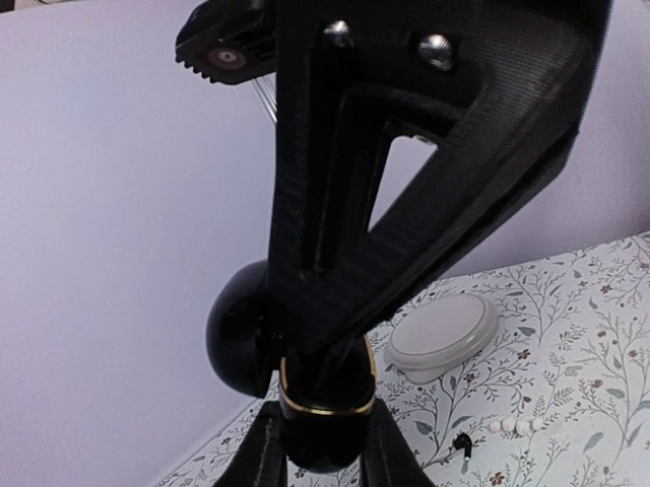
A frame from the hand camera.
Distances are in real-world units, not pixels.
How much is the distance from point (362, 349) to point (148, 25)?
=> Approximately 88 cm
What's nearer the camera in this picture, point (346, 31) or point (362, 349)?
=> Point (346, 31)
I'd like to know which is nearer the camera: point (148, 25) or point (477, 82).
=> Point (477, 82)
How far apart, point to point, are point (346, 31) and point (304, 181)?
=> Approximately 3 cm
